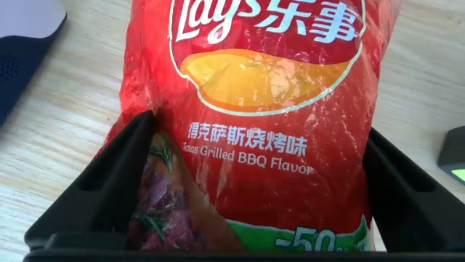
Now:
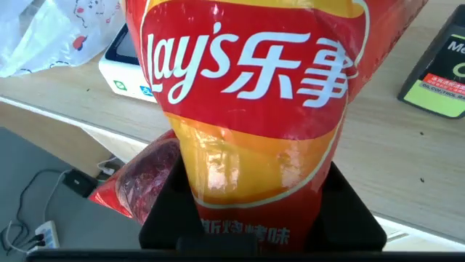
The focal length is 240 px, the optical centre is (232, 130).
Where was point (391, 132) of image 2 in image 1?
hidden
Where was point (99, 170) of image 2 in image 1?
out of view
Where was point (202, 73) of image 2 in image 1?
moved
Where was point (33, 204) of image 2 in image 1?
out of view
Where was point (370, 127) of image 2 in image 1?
hidden
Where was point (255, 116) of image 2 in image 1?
moved
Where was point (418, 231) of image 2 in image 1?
out of view
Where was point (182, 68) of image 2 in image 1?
moved
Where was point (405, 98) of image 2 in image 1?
[452, 168]
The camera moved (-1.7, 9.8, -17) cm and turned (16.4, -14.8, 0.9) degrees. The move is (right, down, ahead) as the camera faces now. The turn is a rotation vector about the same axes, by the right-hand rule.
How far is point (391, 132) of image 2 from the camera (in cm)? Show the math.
Same point in image 1: hidden, so can't triangulate
Depth by eye ~ 26.6 cm
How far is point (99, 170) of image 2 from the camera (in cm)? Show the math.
Same point in image 1: out of view, so can't triangulate
Depth by eye ~ 147.8 cm
